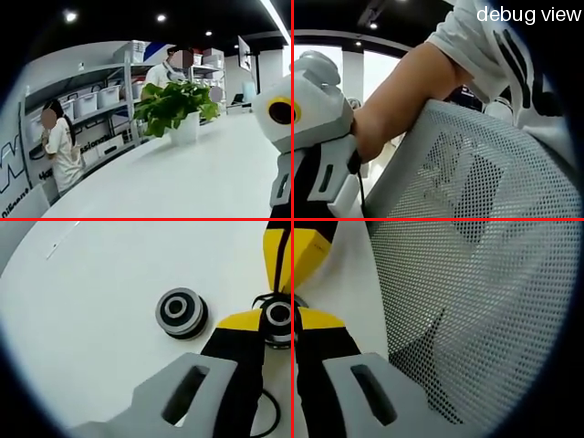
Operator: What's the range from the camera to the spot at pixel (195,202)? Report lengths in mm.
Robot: 281
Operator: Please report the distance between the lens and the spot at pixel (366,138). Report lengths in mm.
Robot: 188
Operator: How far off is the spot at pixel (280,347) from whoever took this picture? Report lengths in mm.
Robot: 114
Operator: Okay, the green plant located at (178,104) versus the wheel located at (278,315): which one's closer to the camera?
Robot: wheel
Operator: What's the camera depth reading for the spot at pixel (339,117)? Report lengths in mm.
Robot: 128
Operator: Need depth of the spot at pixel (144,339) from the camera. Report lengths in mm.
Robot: 107
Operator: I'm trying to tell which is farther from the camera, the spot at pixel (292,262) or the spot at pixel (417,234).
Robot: spot at pixel (417,234)
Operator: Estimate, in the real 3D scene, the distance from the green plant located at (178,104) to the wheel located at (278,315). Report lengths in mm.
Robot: 775
